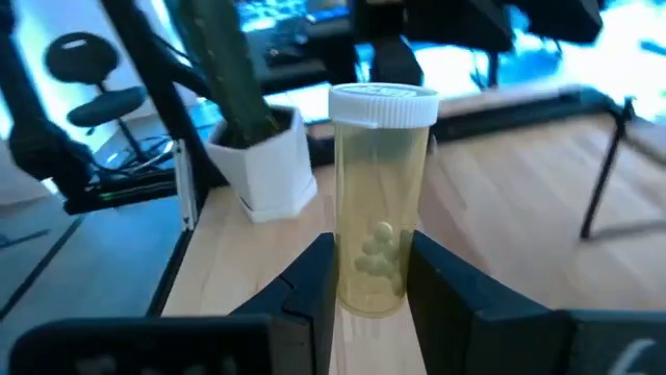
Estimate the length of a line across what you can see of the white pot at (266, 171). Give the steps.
Real size ≈ 12.3 cm
Edges: (228, 180), (307, 152)
Size in pixels = sqrt((307 - 228)^2 + (180 - 152)^2) = 84 px
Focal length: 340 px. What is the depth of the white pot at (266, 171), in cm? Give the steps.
Depth = focal length * real size / size in pixels = 340 * 12.3 / 84 = 49.8 cm
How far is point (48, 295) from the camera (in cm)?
170.1
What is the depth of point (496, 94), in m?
0.72
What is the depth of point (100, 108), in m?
2.15
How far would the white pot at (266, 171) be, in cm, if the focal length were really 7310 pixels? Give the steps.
Depth = focal length * real size / size in pixels = 7310 * 12.3 / 84 = 1070.4 cm
